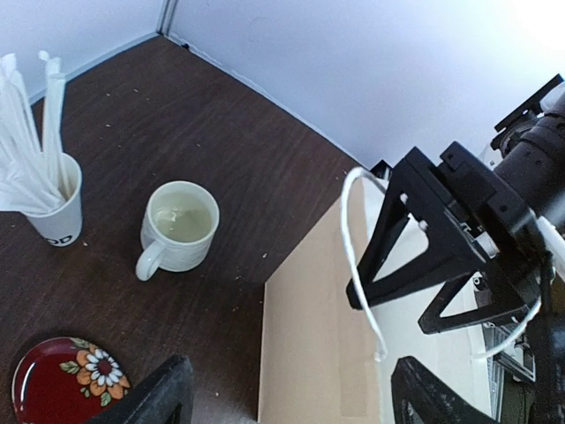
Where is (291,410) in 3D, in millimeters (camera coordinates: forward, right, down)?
(248, 1, 183)

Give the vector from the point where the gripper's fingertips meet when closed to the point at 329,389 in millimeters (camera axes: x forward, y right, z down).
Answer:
(105, 28, 74)

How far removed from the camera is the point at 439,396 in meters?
0.064

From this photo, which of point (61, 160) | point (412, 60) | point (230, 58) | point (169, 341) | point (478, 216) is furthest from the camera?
point (230, 58)

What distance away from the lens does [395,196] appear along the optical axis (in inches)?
5.71

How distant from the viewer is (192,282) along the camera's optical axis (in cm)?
39.4

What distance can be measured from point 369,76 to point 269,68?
0.812 ft

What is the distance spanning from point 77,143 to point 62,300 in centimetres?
25.9

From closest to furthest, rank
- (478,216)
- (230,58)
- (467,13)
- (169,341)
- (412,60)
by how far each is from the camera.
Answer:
(478,216)
(169,341)
(467,13)
(412,60)
(230,58)

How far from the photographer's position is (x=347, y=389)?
0.177 metres

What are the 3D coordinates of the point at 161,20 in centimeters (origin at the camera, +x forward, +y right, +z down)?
(61.6, -34.4, -53.1)

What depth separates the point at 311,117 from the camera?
29.36 inches

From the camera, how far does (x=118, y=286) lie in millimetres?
341

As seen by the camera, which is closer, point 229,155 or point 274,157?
point 229,155

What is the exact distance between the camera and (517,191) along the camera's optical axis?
0.388 ft

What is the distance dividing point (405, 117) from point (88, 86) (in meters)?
0.706

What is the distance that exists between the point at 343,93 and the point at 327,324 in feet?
1.948

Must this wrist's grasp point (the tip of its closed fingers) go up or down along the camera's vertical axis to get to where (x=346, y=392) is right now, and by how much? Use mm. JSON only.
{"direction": "down", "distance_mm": 63}

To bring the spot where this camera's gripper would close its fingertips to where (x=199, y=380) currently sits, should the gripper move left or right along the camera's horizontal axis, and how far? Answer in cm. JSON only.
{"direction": "left", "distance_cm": 11.9}

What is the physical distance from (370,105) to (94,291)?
26.58 inches

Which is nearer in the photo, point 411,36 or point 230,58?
point 411,36

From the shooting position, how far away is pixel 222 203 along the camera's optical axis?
478 mm

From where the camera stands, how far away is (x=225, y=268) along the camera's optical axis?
42.8 cm

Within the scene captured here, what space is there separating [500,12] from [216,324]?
0.769 m

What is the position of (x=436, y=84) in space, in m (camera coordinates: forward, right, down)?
(0.566, 0.328, -0.306)

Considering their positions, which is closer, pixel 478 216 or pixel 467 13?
pixel 478 216

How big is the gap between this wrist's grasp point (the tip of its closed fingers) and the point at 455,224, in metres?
0.086
